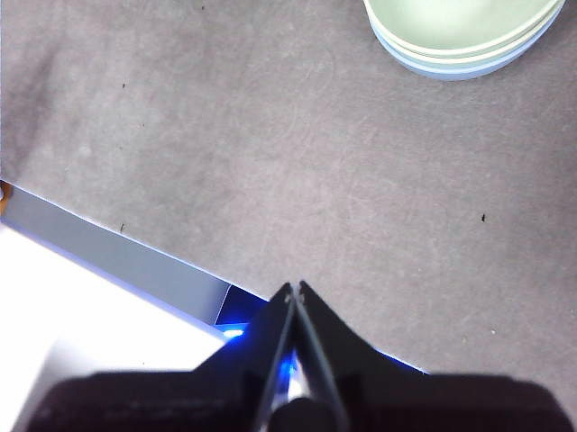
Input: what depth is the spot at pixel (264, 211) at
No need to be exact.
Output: Roughly 38 cm
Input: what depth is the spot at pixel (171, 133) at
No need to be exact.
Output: Roughly 42 cm
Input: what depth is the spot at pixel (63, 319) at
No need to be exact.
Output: Roughly 44 cm
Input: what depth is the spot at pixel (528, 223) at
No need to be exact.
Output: Roughly 31 cm
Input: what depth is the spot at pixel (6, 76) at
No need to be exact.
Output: Roughly 52 cm
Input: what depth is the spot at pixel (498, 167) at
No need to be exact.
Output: Roughly 32 cm
